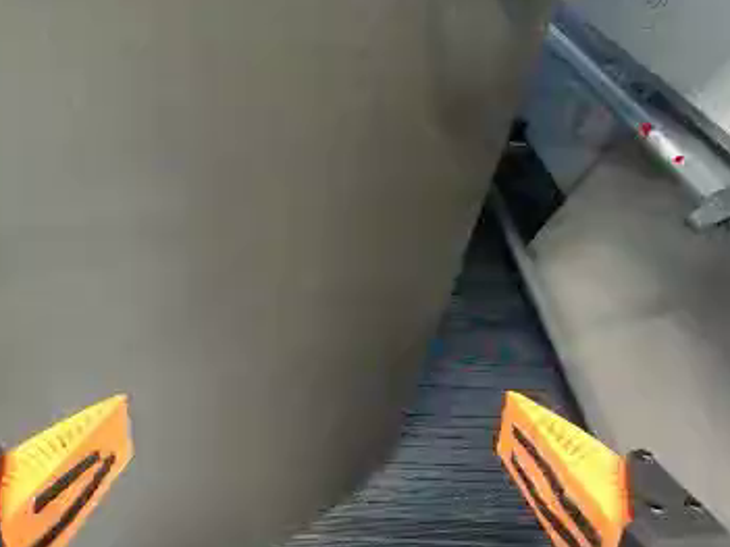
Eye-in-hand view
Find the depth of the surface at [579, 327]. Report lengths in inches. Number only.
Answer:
57.3
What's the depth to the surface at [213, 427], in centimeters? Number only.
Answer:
55.8
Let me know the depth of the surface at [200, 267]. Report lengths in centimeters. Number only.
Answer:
39.9
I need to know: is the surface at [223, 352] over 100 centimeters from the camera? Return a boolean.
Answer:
false
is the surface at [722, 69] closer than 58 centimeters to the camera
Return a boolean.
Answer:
false
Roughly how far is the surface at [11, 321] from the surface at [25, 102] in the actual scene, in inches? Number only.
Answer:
6.0
